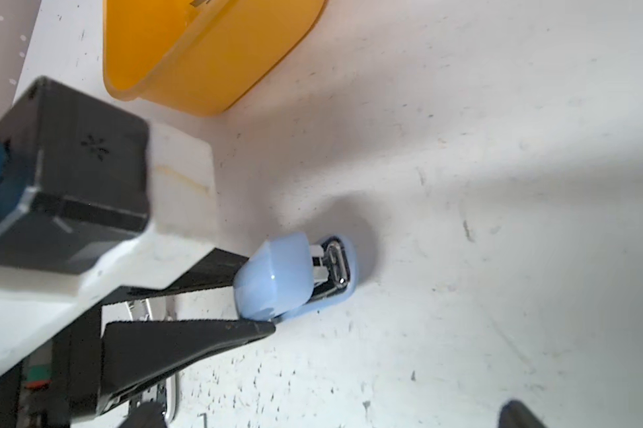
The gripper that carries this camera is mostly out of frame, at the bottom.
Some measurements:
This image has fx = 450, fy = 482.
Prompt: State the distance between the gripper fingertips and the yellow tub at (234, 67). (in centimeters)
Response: 21.1

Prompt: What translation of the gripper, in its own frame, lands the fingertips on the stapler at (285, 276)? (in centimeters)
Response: left by 1.6, down by 2.8, forward by 7.8

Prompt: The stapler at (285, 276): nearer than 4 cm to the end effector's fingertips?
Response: No.

